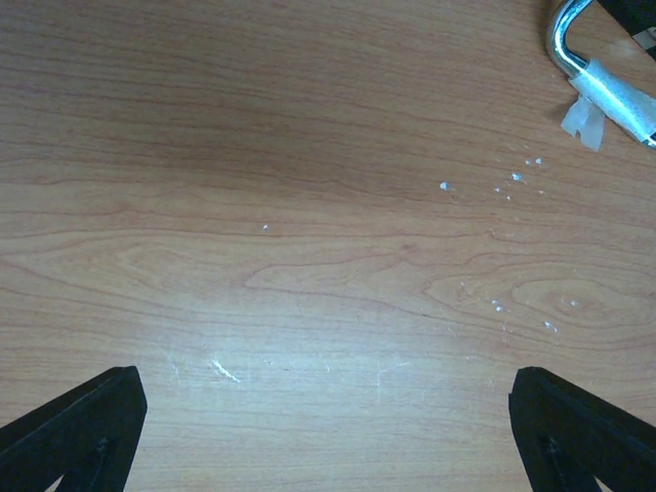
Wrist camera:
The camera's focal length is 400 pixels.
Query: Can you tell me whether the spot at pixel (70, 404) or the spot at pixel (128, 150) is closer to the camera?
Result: The spot at pixel (70, 404).
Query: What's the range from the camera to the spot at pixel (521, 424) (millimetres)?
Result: 92 mm.
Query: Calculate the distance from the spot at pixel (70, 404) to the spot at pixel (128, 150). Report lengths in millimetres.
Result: 141 mm.
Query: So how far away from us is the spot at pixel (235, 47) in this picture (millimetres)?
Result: 185 mm.
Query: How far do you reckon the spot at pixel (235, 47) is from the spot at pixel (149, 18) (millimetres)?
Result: 39 mm.
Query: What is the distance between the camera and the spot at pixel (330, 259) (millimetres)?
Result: 205 mm.
